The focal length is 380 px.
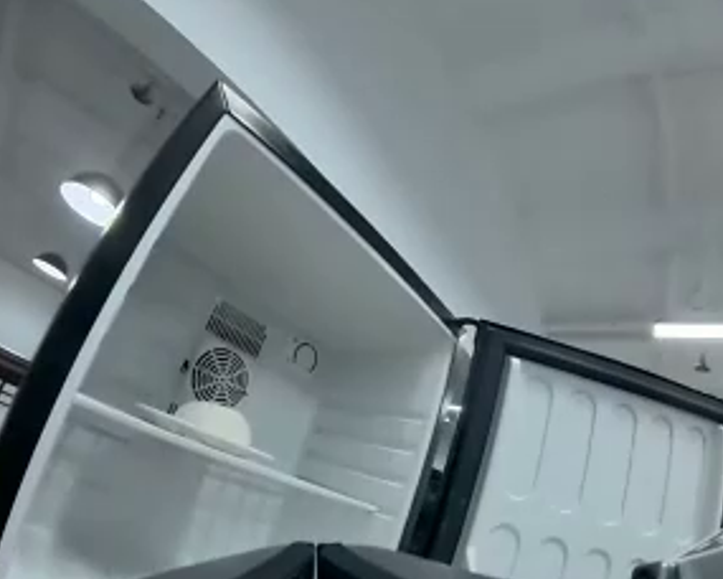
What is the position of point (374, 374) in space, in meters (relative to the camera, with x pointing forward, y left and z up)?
(0.531, -0.019, -0.119)

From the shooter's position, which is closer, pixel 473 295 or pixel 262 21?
pixel 262 21

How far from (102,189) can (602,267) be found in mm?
4124

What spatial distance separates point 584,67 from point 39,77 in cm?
383.1

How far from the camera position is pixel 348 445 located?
487 mm

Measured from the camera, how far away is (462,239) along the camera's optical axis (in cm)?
290.4

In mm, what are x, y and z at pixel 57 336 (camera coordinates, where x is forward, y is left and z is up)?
(176, 171, -21)

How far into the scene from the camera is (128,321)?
1.266ft

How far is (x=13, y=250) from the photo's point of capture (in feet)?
9.916

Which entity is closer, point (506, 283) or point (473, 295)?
point (473, 295)

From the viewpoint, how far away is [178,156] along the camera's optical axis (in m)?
0.251

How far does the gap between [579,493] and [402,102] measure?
2411mm

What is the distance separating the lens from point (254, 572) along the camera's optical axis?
76 millimetres

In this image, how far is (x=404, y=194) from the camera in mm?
2304

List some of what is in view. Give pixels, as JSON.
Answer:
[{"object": "plate", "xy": [252, 453]}]

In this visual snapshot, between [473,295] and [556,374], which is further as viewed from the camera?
[473,295]

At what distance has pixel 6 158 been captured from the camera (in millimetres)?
2816

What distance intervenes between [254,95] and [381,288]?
130.2 centimetres
